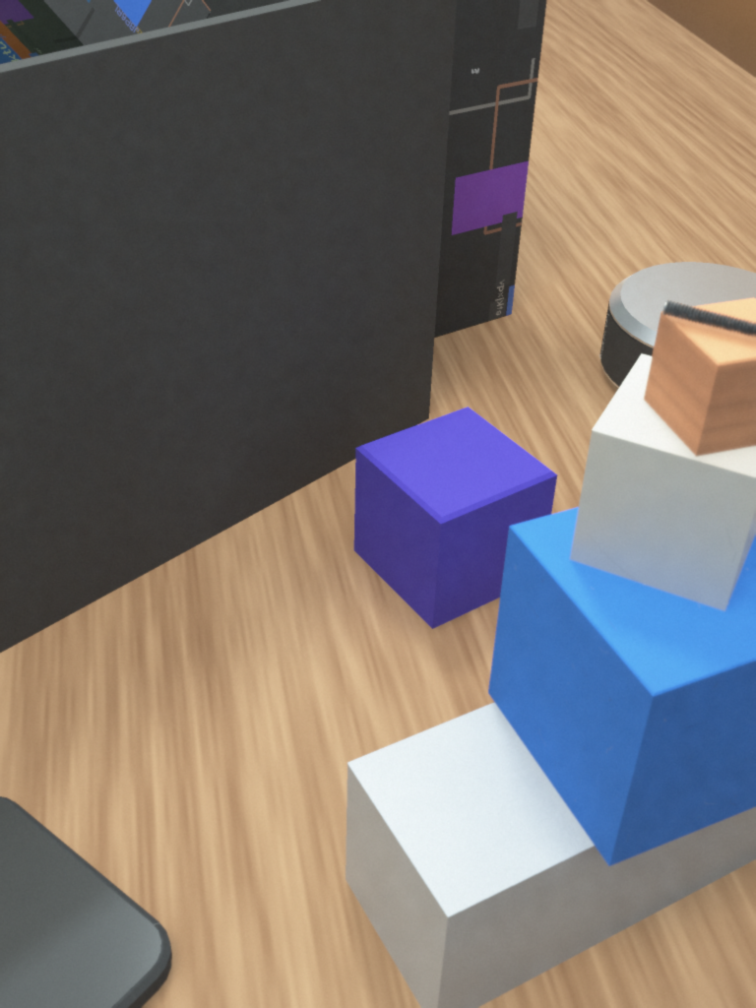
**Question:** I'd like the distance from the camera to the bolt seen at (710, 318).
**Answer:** about 208 mm

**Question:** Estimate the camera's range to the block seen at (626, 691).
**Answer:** about 220 mm

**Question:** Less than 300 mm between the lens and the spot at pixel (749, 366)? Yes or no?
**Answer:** yes

